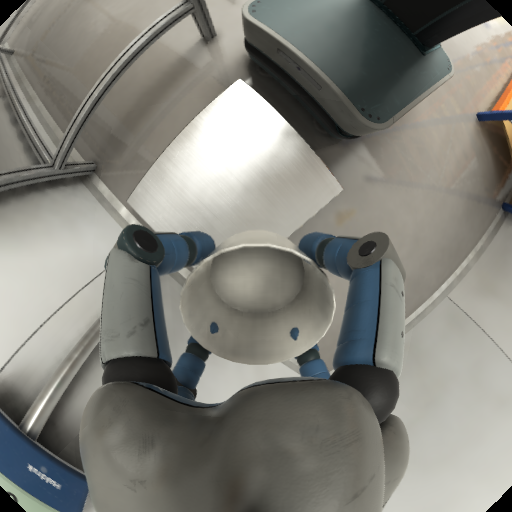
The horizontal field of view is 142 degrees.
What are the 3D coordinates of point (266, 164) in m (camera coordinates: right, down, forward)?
(0.029, -0.249, 0.527)

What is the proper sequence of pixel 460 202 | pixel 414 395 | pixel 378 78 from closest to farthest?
pixel 378 78
pixel 414 395
pixel 460 202

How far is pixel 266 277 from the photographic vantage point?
0.18 metres

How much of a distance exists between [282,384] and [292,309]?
0.16 metres

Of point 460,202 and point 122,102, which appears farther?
point 460,202

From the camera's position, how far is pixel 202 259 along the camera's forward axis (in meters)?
0.12

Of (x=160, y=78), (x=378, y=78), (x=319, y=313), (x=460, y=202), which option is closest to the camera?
(x=319, y=313)

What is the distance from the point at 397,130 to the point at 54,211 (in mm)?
1150

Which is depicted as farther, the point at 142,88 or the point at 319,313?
the point at 142,88

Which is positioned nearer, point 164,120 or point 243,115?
point 243,115

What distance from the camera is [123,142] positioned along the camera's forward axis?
21.82 inches

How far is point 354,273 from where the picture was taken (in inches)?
2.90

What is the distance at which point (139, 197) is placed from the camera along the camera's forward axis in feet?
1.83

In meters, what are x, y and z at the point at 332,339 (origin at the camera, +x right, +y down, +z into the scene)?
(0.359, 0.392, 0.874)

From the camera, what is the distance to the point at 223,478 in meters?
0.02

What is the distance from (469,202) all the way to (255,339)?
1.17 m

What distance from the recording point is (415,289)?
2.541ft

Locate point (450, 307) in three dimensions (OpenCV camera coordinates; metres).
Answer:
(0.968, 0.256, 0.685)

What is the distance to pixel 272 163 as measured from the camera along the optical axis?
525mm

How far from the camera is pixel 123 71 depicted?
1.021ft

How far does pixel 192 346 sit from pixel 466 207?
1.20 m

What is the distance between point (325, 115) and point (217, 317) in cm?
55.2

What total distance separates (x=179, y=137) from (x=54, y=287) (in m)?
0.51
